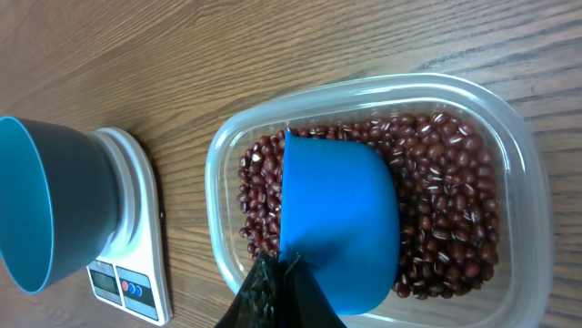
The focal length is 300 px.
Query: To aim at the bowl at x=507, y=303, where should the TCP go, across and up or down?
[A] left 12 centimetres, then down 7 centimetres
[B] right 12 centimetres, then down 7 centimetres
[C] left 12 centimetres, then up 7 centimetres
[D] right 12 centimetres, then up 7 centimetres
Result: [B]
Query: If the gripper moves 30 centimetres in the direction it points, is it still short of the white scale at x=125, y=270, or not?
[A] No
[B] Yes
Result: [A]
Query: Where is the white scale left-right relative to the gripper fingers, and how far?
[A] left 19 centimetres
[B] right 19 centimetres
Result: [A]
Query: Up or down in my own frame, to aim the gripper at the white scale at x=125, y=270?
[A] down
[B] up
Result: [A]
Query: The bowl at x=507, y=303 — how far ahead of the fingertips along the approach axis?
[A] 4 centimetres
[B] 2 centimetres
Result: [A]
